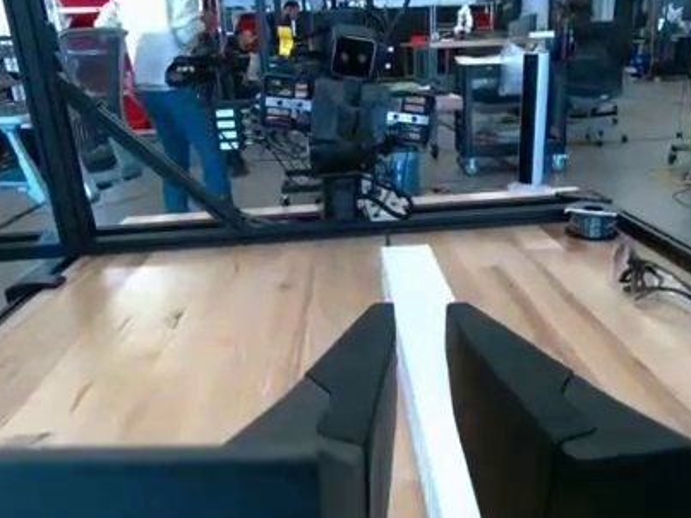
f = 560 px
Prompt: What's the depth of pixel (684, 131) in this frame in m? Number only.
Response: 3.64

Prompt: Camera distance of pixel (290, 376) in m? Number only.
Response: 0.42

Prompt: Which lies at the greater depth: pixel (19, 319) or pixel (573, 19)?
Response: pixel (573, 19)

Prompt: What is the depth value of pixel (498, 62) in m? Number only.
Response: 3.10

